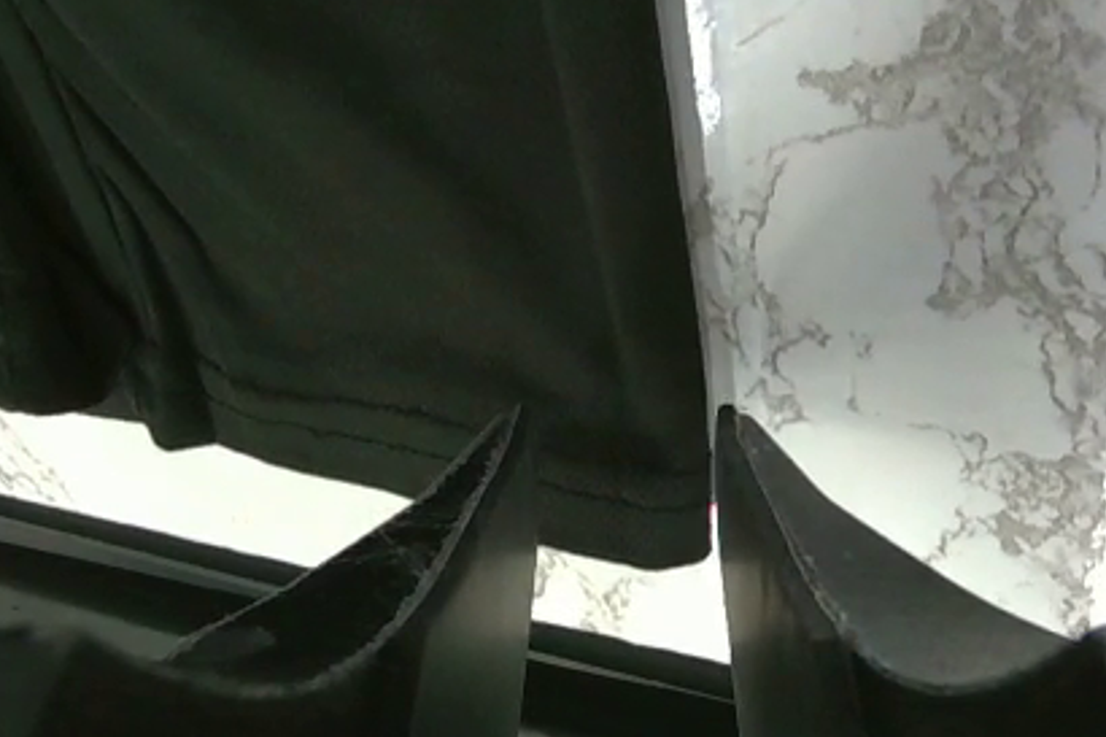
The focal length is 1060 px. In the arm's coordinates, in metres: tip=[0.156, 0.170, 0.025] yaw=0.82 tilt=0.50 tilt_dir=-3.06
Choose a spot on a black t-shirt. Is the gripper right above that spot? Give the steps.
Black t-shirt: pixel (225, 90)
Going straight down, the gripper lands at: (648, 396)
Gap right in the picture ≈ -0.069 m
Gap up in the picture ≈ 0.039 m
Picture right, in the arm's axes = (cos(yaw), sin(yaw)) = (cos(0.82), sin(0.82)) = (0.682, 0.731)
Picture up, in the arm's axes = (-sin(yaw), cos(yaw)) = (-0.731, 0.682)
Move = gap right * picture right + gap up * picture up = -0.069 * (0.682, 0.731) + 0.039 * (-0.731, 0.682) = (-0.076, -0.024) m
New position = tip + move = (0.156, 0.170) + (-0.076, -0.024) = (0.080, 0.146) m
Distance to move = sqrt((-0.076)^2 + (-0.024)^2) = 0.080 m
Lined up (within 0.02 m)? 0.080 >= 0.02, so no
